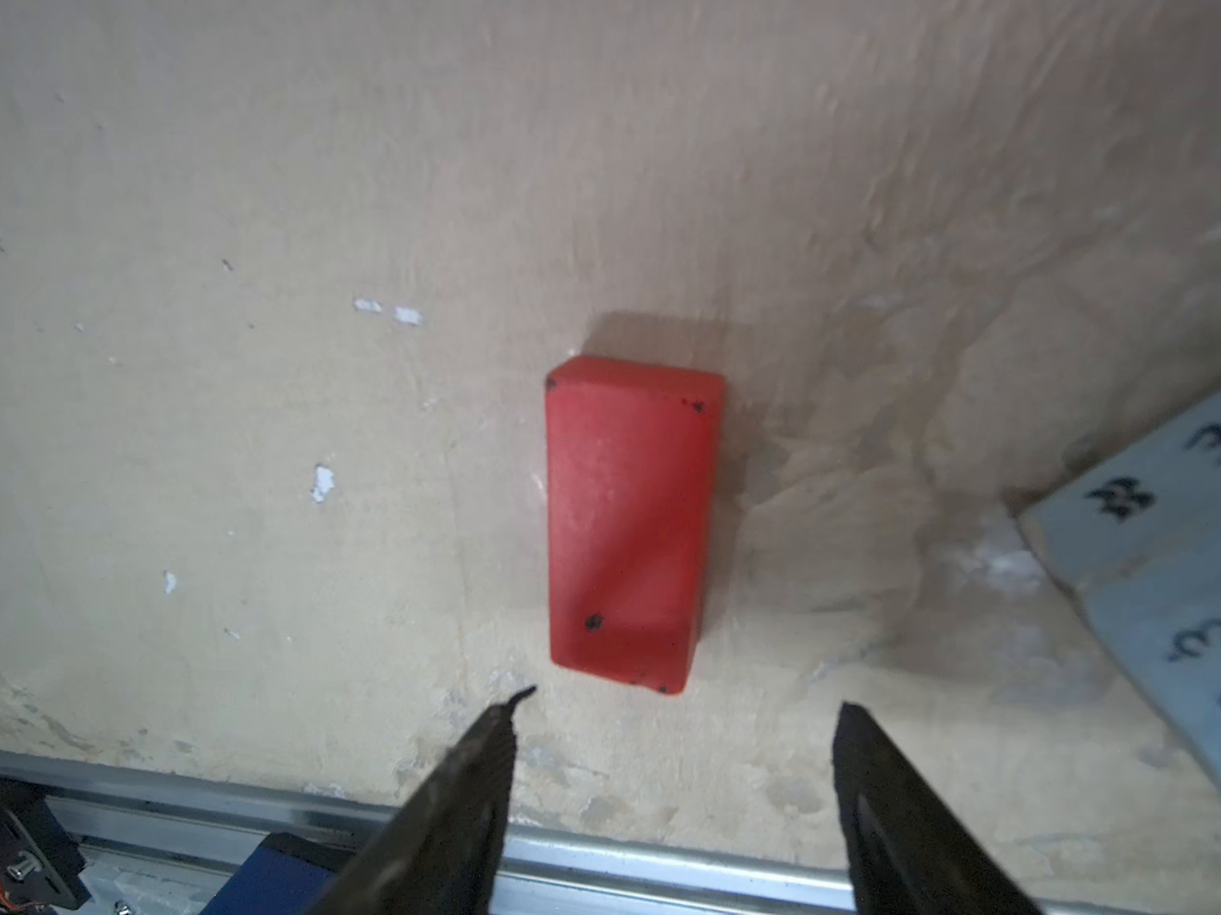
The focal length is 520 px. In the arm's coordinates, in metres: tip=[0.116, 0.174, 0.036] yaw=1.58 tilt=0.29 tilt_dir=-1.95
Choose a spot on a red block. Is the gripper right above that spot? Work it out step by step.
Red block: at (629, 517)
Spot straight below the gripper: (701, 641)
Error right in the picture ≈ -0.010 m
Error up in the picture ≈ 0.037 m
Picture right, in the arm's axes = (cos(yaw), sin(yaw)) = (cos(1.58), sin(1.58)) = (-0.009, 1.000)
Picture up, in the arm's axes = (-sin(yaw), cos(yaw)) = (-1.000, -0.009)
Move = error right × picture right + error up × picture up = -0.010 × (-0.009, 1.000) + 0.037 × (-1.000, -0.009) = (-0.037, -0.010) m
Goal = tip + move = (0.116, 0.174) + (-0.037, -0.010) = (0.079, 0.164) m
Length of the move = √((-0.037)² + (-0.010)²) = 0.038 m
Lined up (within 0.02 m)? 0.038 ≥ 0.02, so no
